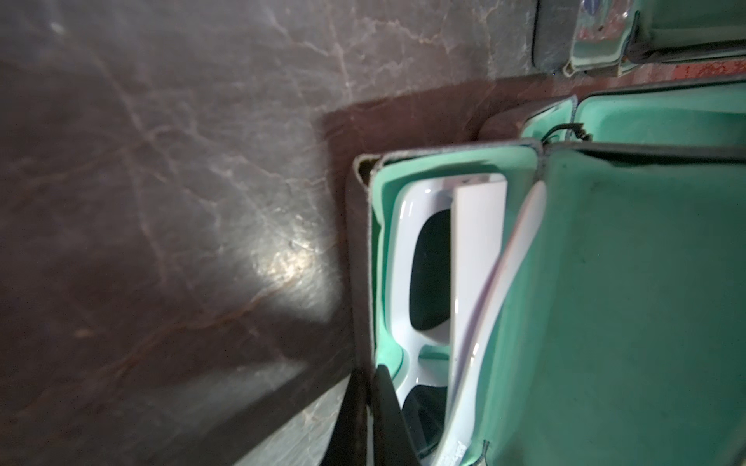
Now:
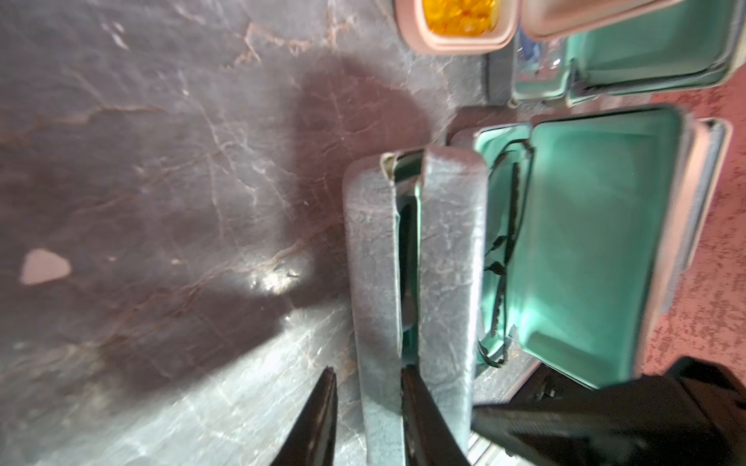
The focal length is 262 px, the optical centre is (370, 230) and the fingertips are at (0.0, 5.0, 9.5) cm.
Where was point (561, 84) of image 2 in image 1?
[618, 46]
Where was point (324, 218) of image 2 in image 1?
[326, 235]
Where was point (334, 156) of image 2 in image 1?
[339, 145]
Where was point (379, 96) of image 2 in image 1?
[404, 53]
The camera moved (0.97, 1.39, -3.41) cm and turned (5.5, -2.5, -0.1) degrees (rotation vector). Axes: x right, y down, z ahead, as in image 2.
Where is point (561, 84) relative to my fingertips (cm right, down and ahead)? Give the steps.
In image 1: (618, 46)
Lens distortion: small
With the camera's turn undone = (618, 46) rotated by (-5.5, 2.5, 0.1) degrees = (625, 75)
Parallax in x = 625 - 561 = 64 px
Pixels from centre = 625 - 370 = 255 px
Depth = (focal length * move right - pixels from centre * move ahead) / parallax = (262 * 0.97 - 255 * (-3.41)) / 64 = (254.14 - (-869.55)) / 64 = 1123.69 / 64 = 17.6 cm
Right of the camera ≈ 12.9 cm
Down from the camera ≈ -9.3 cm
From the fingertips = (right, down, depth) - fingertips = (12.9, -9.3, 17.6) - (0.0, 5.0, 9.5) = (12.9, -14.3, 8.1) cm
If I closed now, would that point be between the fingertips? no
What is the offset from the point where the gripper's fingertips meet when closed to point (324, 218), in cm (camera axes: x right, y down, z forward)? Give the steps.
In image 1: (326, 235)
Lens distortion: small
With the camera's turn undone = (326, 235) rotated by (-5.5, 2.5, 0.1) degrees = (337, 260)
Parallax in y = 260 - 218 = 42 px
Pixels from centre = 260 - 230 = 30 px
Depth = (focal length * move down - pixels from centre * move ahead) / parallax = (262 * 1.39 - 30 * (-3.41)) / 42 = (364.18 - (-102.3)) / 42 = 466.48 / 42 = 11.1 cm
Right of the camera = (x - centre x) * depth / focal length = (324 - 370) * 11.1 / 262 = -1.9 cm
Down from the camera = (y - centre y) * depth / focal length = (218 - 230) * 11.1 / 262 = -0.5 cm
From the fingertips = (right, down, depth) - fingertips = (-1.9, -0.5, 11.1) - (0.0, 5.0, 9.5) = (-1.9, -5.5, 1.6) cm
If I closed now, would that point be between the fingertips? no
